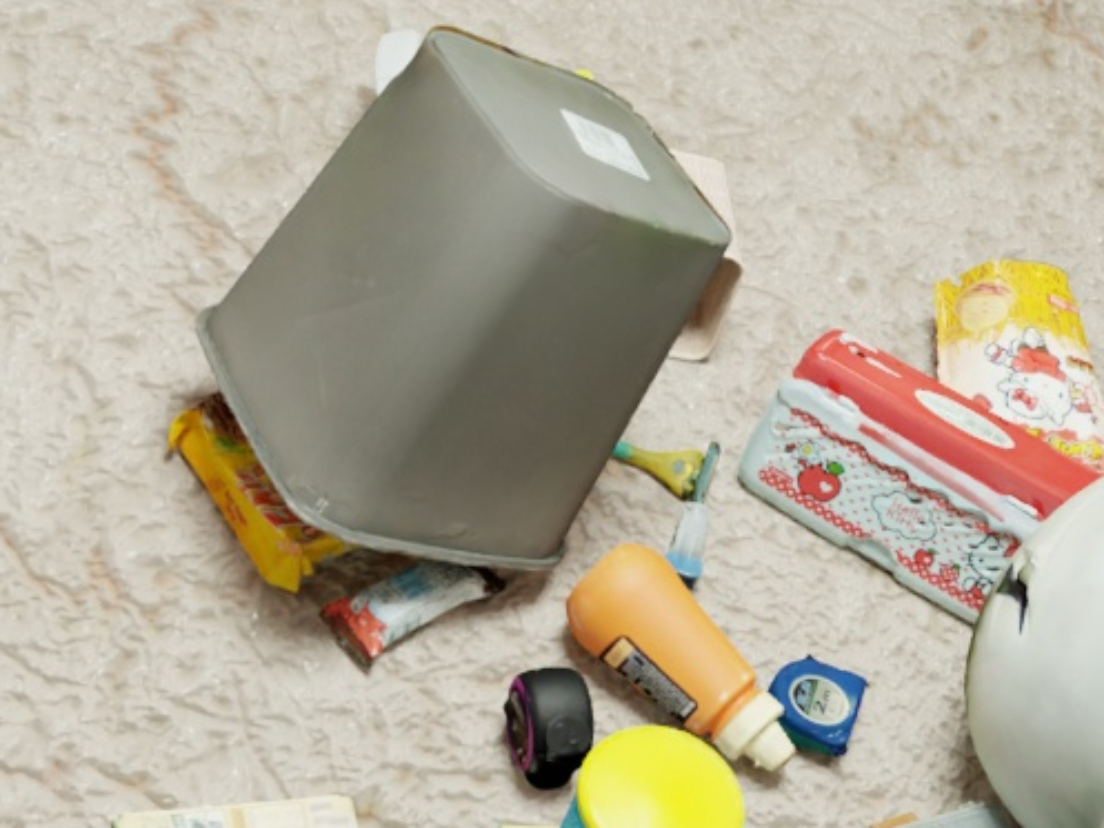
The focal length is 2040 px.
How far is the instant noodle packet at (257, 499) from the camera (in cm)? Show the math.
Edges: (179, 414), (314, 572)
Actual size ≈ 11.6 cm
Size in the image = √((314 - 179)² + (572 - 414)²) = 208 px
Depth = focal length · actual size / size in the image = 2040 · 11.6 / 208 = 113.8 cm
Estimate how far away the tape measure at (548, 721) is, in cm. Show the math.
Edges: (548, 667), (548, 790)
Actual size ≈ 6.4 cm
Size in the image = 790 - 667 = 123 px
Depth = focal length · actual size / size in the image = 2040 · 6.4 / 123 = 106.1 cm
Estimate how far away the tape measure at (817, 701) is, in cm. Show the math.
Edges: (768, 687), (858, 718)
Actual size ≈ 5.3 cm
Size in the image = √((858 - 768)² + (718 - 687)²) = 95 px
Depth = focal length · actual size / size in the image = 2040 · 5.3 / 95 = 113.8 cm
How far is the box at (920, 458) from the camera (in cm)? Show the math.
Edges: (775, 392), (1026, 541)
Actual size ≈ 17.8 cm
Size in the image = √((1026 - 775)² + (541 - 392)²) = 292 px
Depth = focal length · actual size / size in the image = 2040 · 17.8 / 292 = 124.4 cm
